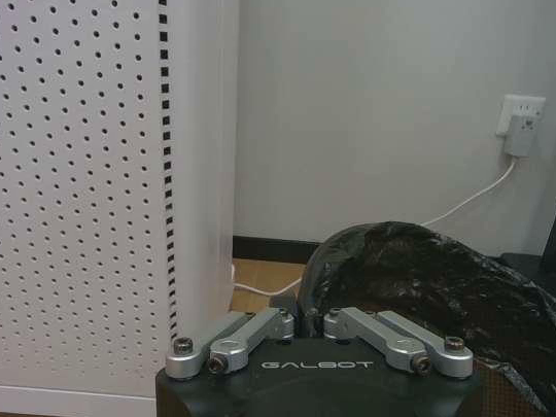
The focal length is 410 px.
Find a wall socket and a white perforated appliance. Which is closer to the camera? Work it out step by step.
Wall socket: pixel (523, 106), depth: about 82.6 cm
White perforated appliance: pixel (95, 63), depth: about 33.2 cm
Comparison: 33.2 < 82.6
Closer to the camera: white perforated appliance
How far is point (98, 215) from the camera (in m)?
0.381
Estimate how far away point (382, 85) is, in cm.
83.2
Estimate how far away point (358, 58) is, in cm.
81.4
